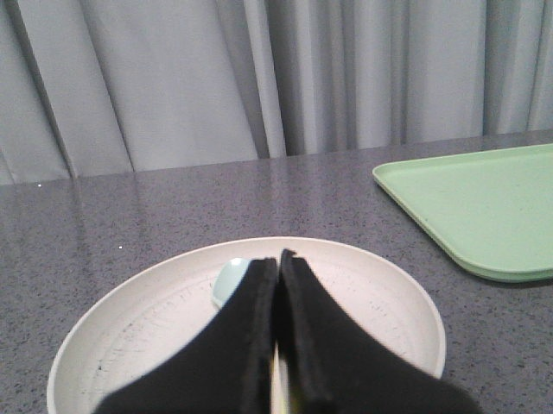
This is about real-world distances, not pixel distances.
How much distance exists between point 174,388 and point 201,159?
607mm

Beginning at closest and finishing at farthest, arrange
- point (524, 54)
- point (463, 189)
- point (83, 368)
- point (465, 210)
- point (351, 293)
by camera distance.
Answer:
point (83, 368)
point (351, 293)
point (465, 210)
point (463, 189)
point (524, 54)

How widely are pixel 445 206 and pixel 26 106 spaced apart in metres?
0.573

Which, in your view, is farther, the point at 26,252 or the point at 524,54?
the point at 524,54

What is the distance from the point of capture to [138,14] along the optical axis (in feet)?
1.902

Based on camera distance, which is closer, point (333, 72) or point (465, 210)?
point (465, 210)

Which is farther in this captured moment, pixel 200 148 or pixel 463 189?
pixel 200 148

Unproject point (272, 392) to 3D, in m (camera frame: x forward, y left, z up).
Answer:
(0.090, 0.001, -0.043)

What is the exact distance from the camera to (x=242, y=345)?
74mm

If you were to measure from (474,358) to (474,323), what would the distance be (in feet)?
0.100

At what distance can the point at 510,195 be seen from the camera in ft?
1.371

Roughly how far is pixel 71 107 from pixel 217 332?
0.623 metres

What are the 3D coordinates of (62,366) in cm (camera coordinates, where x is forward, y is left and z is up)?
(21.5, 10.8, -9.0)

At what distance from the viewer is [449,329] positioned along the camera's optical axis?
0.249 metres

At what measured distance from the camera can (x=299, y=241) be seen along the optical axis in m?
0.319

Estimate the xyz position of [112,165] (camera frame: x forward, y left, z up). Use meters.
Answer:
(0.650, 0.251, 0.035)

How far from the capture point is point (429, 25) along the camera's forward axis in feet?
1.988

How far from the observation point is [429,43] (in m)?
0.615

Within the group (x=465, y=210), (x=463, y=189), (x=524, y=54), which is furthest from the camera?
(x=524, y=54)

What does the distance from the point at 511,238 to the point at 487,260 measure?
0.043m

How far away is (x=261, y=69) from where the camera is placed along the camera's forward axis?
0.603 metres

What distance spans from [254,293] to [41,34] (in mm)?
616

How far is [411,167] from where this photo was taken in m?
0.518
